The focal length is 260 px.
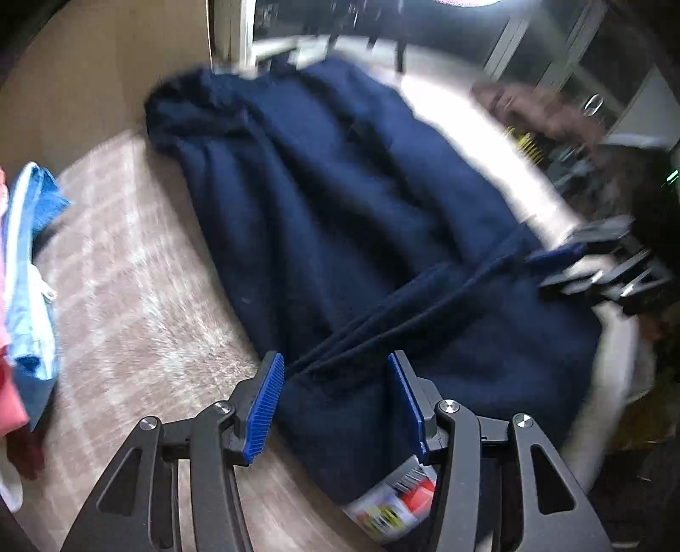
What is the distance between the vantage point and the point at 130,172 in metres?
0.177

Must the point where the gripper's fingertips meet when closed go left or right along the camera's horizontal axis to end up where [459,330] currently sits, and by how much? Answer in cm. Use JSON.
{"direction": "right", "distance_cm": 7.4}

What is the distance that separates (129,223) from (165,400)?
144mm

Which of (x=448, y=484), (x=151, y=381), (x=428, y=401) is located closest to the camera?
(x=448, y=484)

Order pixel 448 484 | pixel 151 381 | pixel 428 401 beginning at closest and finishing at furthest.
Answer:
pixel 448 484 → pixel 428 401 → pixel 151 381

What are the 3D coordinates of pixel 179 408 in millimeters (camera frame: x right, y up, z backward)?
(-97, -75, -126)

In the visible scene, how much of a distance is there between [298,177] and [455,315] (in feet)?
0.454

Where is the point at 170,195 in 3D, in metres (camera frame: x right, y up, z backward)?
(-0.143, 0.079, -0.180)

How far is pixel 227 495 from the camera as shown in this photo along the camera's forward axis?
40 mm

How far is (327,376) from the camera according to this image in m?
0.130

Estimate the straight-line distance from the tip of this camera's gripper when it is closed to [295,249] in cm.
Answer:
6.5

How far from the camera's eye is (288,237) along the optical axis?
152 millimetres

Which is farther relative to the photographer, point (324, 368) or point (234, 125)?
point (234, 125)

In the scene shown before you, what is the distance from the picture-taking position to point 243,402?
7.6cm

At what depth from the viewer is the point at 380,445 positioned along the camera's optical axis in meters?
0.118

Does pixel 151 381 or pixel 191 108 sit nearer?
pixel 151 381

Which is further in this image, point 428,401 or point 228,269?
point 228,269

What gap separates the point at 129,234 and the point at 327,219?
0.162m

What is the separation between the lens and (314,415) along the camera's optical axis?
0.123 meters

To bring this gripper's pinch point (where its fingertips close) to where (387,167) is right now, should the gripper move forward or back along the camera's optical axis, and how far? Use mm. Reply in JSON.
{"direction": "forward", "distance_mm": 46}

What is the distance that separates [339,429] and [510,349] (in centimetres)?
11.7

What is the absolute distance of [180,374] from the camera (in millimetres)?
135

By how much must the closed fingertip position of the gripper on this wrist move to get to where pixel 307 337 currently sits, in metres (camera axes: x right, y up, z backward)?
(-0.016, 0.007, -0.010)

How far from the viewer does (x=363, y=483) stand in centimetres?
11.3

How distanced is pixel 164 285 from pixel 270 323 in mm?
84

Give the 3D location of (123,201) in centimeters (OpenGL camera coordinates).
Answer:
(-19.2, 7.7, -16.5)

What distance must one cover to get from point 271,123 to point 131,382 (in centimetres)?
22.6
